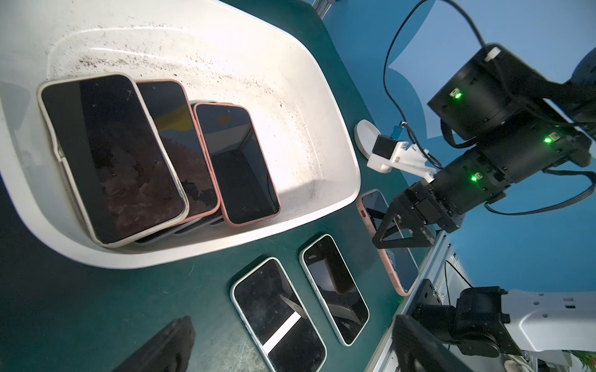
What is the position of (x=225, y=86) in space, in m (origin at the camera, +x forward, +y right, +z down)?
(0.319, -0.106, -0.164)

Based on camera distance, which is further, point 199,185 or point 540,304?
point 540,304

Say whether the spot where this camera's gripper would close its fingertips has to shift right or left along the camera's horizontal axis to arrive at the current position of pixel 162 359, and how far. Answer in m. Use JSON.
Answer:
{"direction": "left", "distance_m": 0.045}

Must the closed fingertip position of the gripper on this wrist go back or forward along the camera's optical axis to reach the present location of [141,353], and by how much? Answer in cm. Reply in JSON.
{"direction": "back", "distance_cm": 2.7}

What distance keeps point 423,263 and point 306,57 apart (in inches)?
18.84

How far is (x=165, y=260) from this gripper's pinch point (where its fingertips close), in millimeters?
110

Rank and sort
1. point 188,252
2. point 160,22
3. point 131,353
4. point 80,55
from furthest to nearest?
1. point 160,22
2. point 80,55
3. point 131,353
4. point 188,252

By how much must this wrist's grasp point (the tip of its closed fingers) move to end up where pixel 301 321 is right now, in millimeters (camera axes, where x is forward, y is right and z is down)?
(177, 10, 97)

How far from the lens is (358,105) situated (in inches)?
21.83

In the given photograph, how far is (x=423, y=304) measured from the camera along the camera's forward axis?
42.1cm

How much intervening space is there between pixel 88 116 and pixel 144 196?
0.079 metres

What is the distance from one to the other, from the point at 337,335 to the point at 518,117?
316 mm

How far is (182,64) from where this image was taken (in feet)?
0.943

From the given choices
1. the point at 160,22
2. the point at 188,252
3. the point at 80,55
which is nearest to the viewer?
the point at 188,252

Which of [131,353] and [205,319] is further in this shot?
[205,319]

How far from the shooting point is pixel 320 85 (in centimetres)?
35.0

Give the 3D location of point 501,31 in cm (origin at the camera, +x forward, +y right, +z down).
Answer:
(42.1, 41.8, -32.0)

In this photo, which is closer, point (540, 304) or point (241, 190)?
point (241, 190)

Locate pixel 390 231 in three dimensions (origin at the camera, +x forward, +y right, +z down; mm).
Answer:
(294, 136, 41)

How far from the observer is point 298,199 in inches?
13.16

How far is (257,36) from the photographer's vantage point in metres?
0.314

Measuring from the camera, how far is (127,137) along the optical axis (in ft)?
0.616

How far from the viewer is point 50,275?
170mm

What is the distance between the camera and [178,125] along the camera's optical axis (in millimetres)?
217

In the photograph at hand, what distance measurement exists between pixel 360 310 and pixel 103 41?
1.539ft

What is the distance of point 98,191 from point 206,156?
0.092 meters

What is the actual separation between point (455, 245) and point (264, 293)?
0.605m
